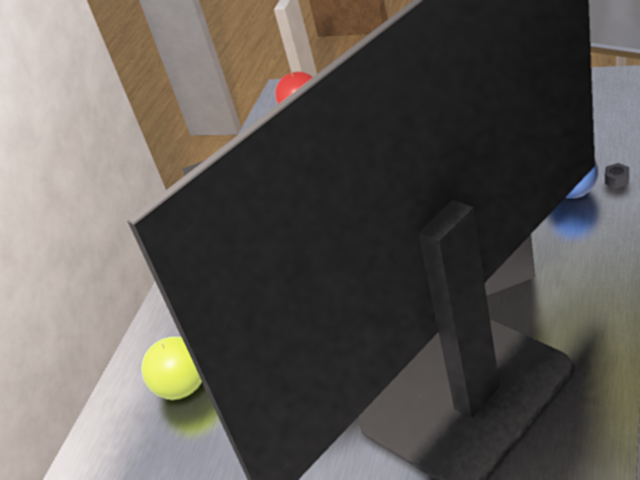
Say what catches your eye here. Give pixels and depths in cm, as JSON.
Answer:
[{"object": "monitor", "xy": [383, 241], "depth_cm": 85.9}]

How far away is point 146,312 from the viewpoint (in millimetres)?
1322

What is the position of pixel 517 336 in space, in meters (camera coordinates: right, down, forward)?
(0.238, 0.116, 1.125)

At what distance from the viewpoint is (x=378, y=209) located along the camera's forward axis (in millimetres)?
837

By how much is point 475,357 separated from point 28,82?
970 millimetres

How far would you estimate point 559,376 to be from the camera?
106.7 cm

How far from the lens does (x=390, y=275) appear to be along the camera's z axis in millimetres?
885

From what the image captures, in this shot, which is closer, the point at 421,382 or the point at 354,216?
the point at 354,216

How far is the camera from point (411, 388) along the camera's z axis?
110.1 centimetres

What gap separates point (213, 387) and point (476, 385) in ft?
1.254

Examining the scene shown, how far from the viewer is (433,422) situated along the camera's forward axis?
3.469ft

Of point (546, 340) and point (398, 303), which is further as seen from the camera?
point (546, 340)

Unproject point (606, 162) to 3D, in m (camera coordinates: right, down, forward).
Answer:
(0.412, -0.112, 1.345)

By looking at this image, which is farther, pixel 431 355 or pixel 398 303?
pixel 431 355

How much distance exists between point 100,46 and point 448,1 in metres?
1.125

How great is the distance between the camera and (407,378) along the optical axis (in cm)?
111.4

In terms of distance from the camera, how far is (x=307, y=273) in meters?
0.793

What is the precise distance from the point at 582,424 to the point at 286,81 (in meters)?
0.804
